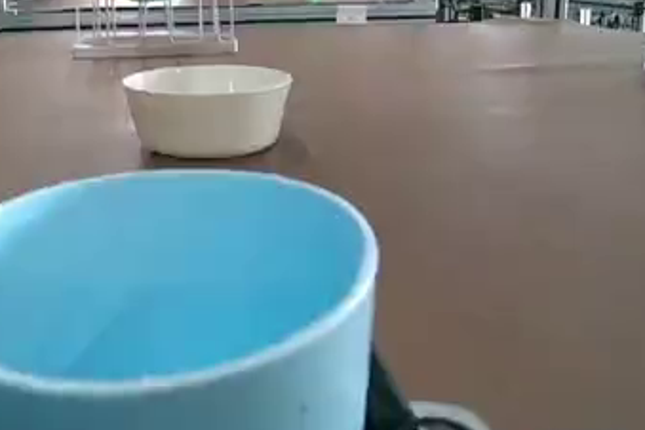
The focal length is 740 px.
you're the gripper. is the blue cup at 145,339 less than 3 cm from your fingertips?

yes

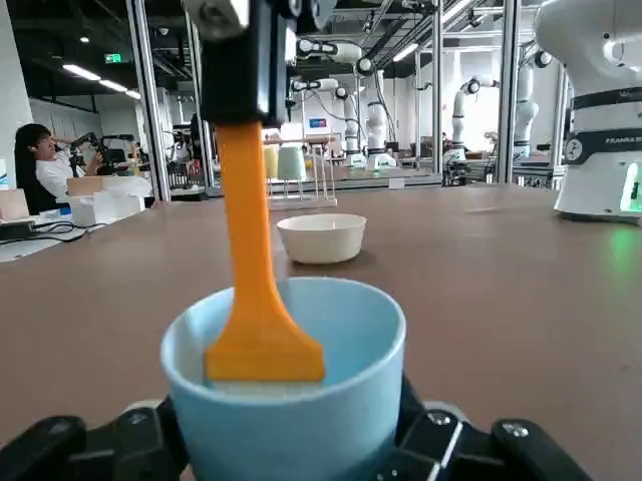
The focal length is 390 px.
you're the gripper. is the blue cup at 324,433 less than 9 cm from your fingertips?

yes

